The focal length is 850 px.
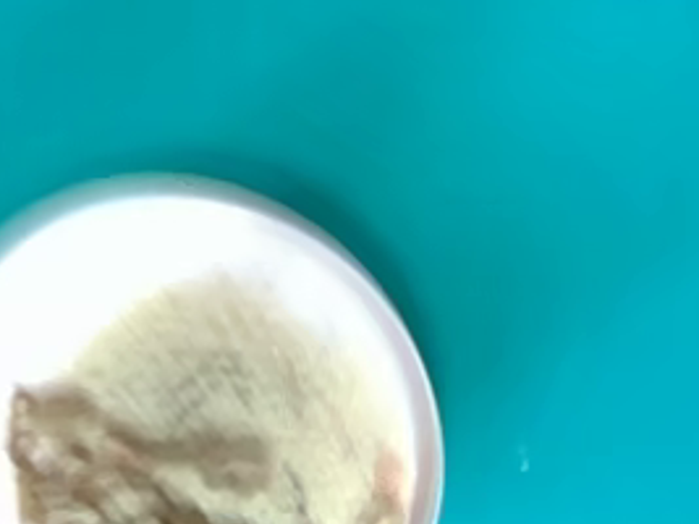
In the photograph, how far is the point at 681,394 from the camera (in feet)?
0.990

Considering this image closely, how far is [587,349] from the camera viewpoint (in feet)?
0.987

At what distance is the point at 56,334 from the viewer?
297 millimetres

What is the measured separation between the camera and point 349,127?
295 millimetres

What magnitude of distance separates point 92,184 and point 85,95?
0.031m

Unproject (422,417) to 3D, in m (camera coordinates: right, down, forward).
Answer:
(0.024, 0.053, 0.291)

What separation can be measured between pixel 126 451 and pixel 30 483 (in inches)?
1.69

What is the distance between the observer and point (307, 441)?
29.5 centimetres

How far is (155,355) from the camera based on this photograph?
0.296 m

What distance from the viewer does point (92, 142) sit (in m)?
0.299

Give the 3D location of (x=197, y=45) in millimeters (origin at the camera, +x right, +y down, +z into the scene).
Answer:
(-53, -74, 294)

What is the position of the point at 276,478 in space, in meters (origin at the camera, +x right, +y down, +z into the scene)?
(-0.026, 0.076, 0.294)

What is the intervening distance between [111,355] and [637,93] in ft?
0.656

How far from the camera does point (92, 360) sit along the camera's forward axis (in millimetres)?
298

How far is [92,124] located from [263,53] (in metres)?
0.065

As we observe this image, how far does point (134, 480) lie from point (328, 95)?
0.152 m

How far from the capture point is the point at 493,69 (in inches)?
11.49

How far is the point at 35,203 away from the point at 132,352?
0.065 metres
